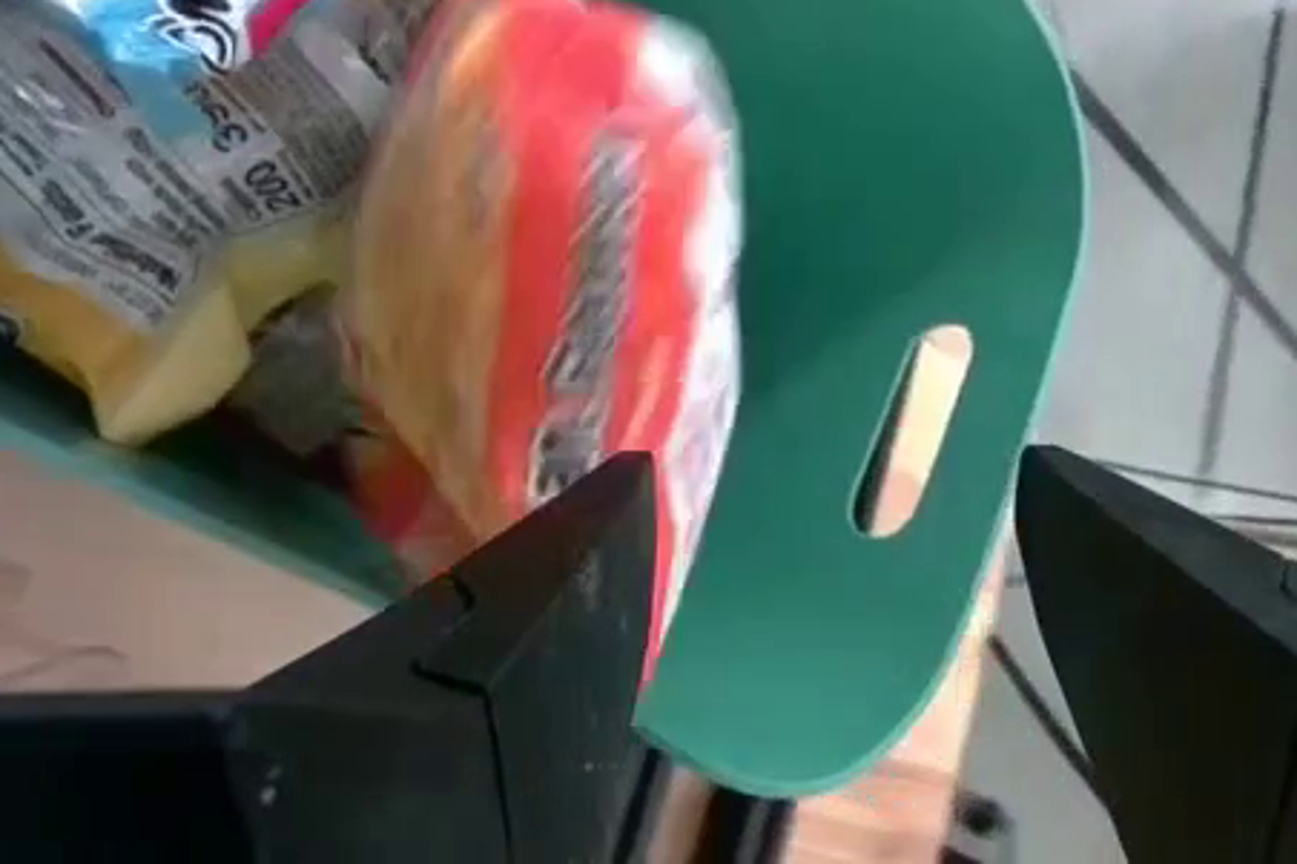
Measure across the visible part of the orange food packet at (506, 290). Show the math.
Real size ≈ 6.7 cm
Opposite edges: (347, 242), (736, 361)
Size in the image = √((736 − 347)² + (361 − 242)²) = 407 px
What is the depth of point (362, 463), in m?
0.169
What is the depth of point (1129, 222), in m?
2.200
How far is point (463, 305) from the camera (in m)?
0.143
